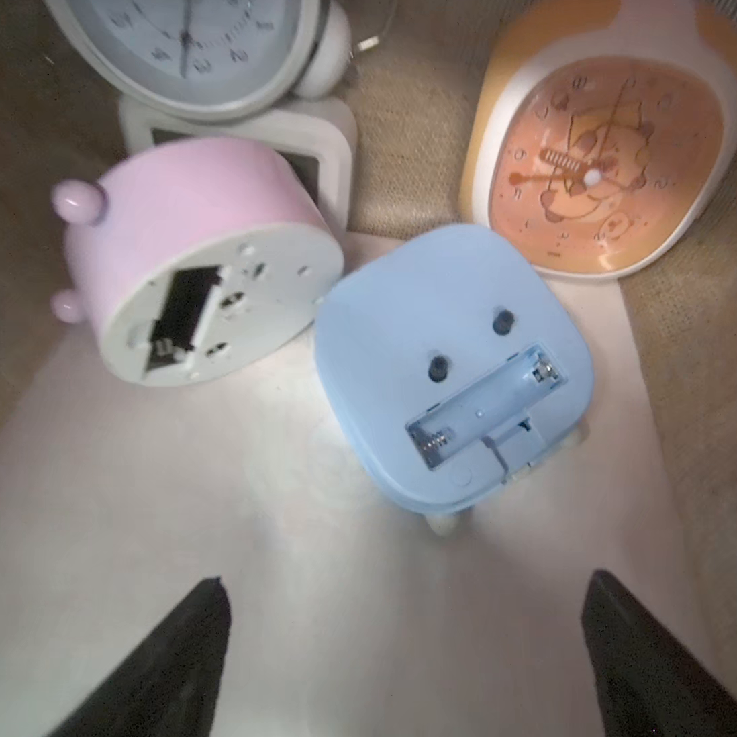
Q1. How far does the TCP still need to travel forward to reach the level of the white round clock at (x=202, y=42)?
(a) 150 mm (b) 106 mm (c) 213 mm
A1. b

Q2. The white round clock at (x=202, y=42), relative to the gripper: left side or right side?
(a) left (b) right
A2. a

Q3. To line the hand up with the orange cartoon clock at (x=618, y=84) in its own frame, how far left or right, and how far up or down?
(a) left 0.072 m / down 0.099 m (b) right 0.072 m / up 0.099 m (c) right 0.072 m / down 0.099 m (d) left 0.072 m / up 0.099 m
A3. b

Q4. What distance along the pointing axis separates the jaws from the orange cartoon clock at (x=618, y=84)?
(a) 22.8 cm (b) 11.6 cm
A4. b

